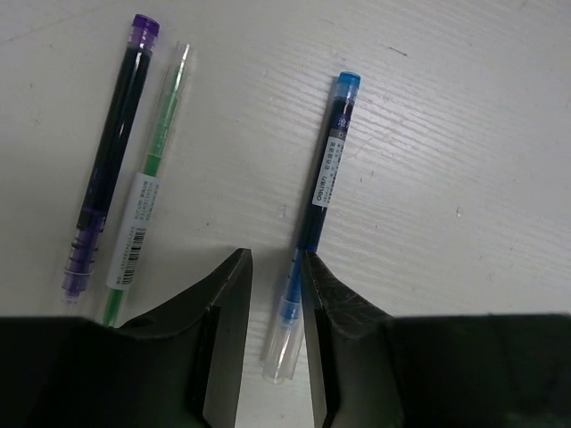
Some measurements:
- How far ahead of the fingertips, along the approach axis, is the slim pen near (x=134, y=70)? Round it.
- About 5 centimetres.
- Tell me which way, left or right, the TCP should go for the green pen near (x=136, y=220).
- Left.
- Measure the gap from the fingertips to the blue pen near (x=280, y=358). Round it.
- About 5 centimetres.
- Is the slim pen near (x=134, y=70) leftward or rightward of the gripper?
- Left.
